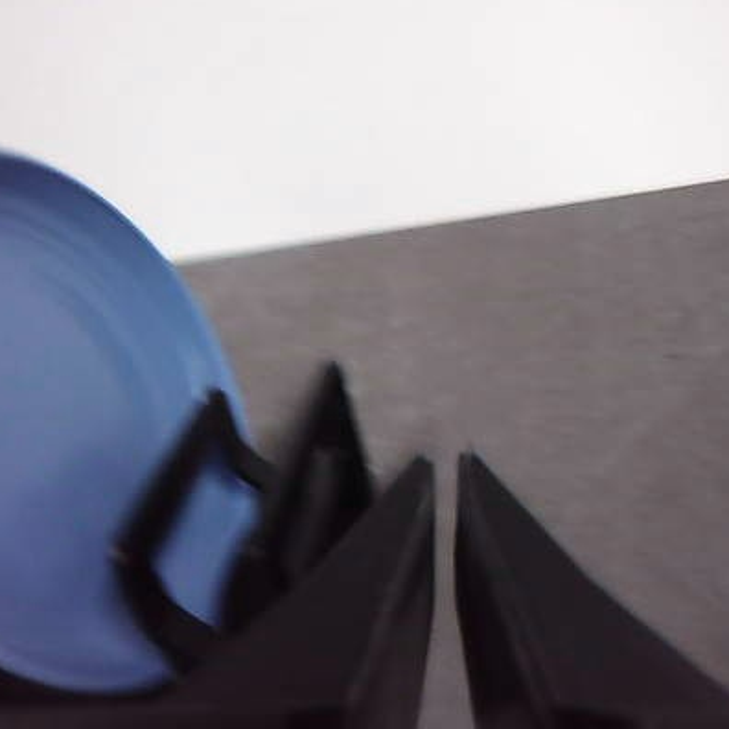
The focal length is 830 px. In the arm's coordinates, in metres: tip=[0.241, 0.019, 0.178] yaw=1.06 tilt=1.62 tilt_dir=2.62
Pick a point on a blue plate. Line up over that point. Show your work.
Blue plate: pixel (4, 398)
Going straight down, the gripper lands: below the picture
Error right in the picture ≈ -0.174 m
Error up in the picture ≈ 0.173 m
Picture right, in the arm's axes = (cos(yaw), sin(yaw)) = (cos(1.06), sin(1.06)) = (0.489, 0.872)
Picture up, in the arm's axes = (-sin(yaw), cos(yaw)) = (-0.872, 0.489)
Move = error right · picture right + error up · picture up = -0.174 · (0.489, 0.872) + 0.173 · (-0.872, 0.489) = (-0.236, -0.067) m
New position = tip + move = (0.241, 0.019) + (-0.236, -0.067) = (0.005, -0.048) m
Length of the move = √((-0.236)² + (-0.067)²) = 0.245 m
Already lined up (within 0.02 m)? 0.245 ≥ 0.02, so no
